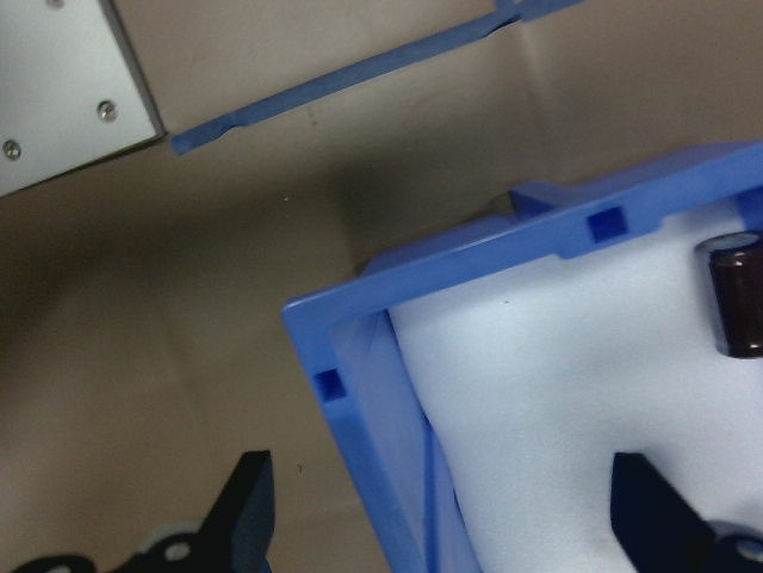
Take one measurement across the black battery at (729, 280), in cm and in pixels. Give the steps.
Real span ≈ 5.5 cm
Endpoints: (729, 234), (729, 355)
Span in the image = 355 − 234 = 121 px
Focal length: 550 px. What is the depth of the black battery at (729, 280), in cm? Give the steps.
Distance from the camera = focal length × real span / span in the image = 550 × 5.5 / 121 = 25.0 cm
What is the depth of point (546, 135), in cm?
28.2
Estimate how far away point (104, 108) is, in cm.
29.0
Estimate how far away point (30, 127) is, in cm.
29.6
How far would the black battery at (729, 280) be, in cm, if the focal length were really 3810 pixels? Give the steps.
Distance from the camera = focal length × real span / span in the image = 3810 × 5.5 / 121 = 173.2 cm
